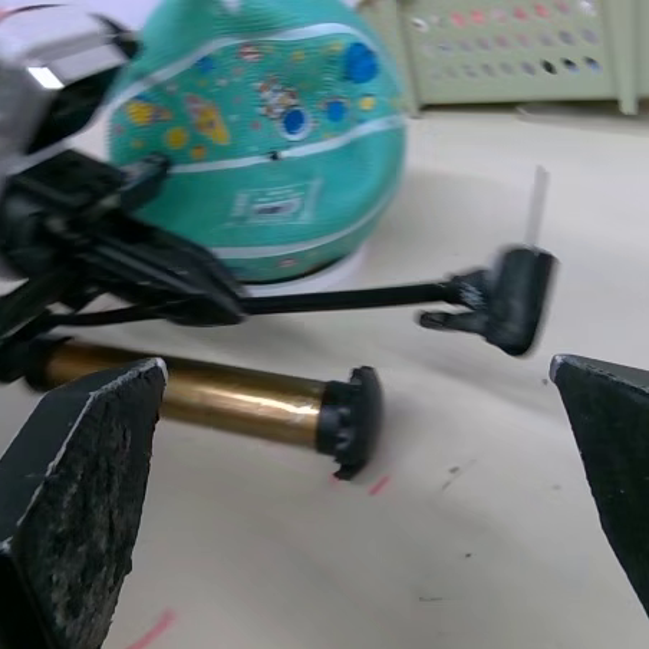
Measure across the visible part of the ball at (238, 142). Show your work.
True span ≈ 16.1 cm
Opposite edges: (108, 142), (405, 142)
Span in pixels = 405 - 108 = 297 px
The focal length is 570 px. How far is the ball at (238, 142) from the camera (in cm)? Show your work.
Distance from the camera = focal length * true span / span in pixels = 570 * 16.1 / 297 = 30.9 cm
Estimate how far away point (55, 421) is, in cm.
6.9
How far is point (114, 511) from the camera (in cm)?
7.7
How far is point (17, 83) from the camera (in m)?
0.18
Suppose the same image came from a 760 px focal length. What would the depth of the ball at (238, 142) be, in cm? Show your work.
Distance from the camera = focal length * true span / span in pixels = 760 * 16.1 / 297 = 41.2 cm
